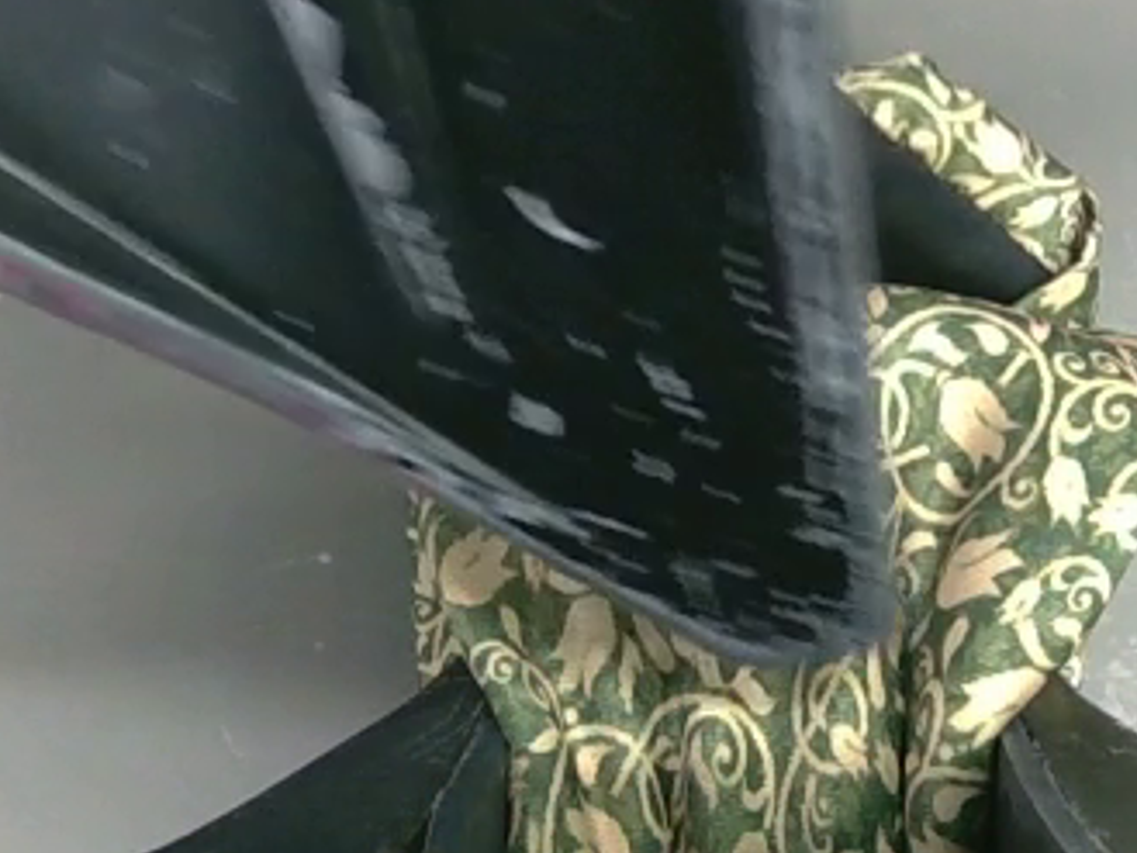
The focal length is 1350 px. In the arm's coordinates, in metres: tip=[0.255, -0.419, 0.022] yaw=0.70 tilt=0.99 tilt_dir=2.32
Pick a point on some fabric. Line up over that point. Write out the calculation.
Fabric: at (748, 847)
Going straight down, the gripper lands at: (755, 624)
Offset right in the picture ≈ 0.004 m
Offset up in the picture ≈ -0.016 m
Picture right, in the arm's axes = (cos(yaw), sin(yaw)) = (cos(0.70), sin(0.70)) = (0.765, 0.644)
Picture up, in the arm's axes = (-sin(yaw), cos(yaw)) = (-0.644, 0.765)
Move = offset right × picture right + offset up × picture up = 0.004 × (0.765, 0.644) + (-0.016) × (-0.644, 0.765) = (0.013, -0.010) m
New position = tip + move = (0.255, -0.419) + (0.013, -0.010) = (0.268, -0.429) m
Length of the move = √(0.013² + (-0.010)²) = 0.016 m
Lined up before moving (within 0.02 m)? 0.016 < 0.02, so yes
